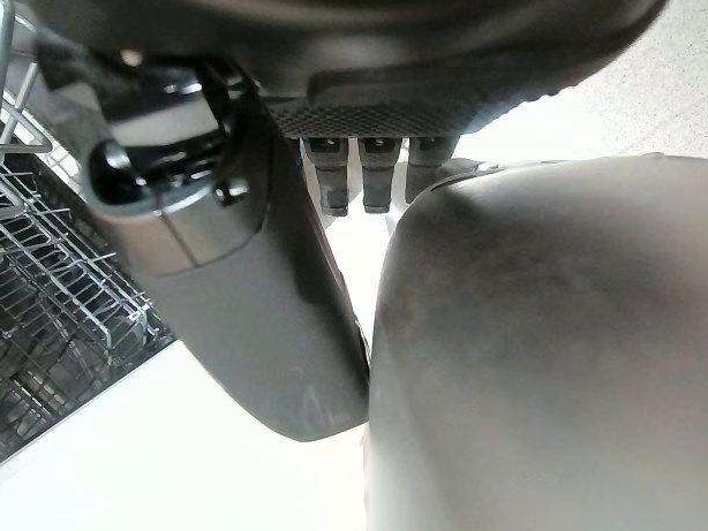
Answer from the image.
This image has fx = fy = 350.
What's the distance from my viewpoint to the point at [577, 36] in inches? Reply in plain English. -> 1.9 inches or so.
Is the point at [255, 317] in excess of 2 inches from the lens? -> yes
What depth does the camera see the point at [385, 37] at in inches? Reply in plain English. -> Looks like 1.9 inches.
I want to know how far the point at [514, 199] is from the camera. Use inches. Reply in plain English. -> 3.3 inches from the camera.
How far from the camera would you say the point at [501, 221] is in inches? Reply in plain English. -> 3.1 inches, roughly.
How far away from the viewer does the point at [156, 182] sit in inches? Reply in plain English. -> About 2.0 inches from the camera.
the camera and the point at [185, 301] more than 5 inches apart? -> no
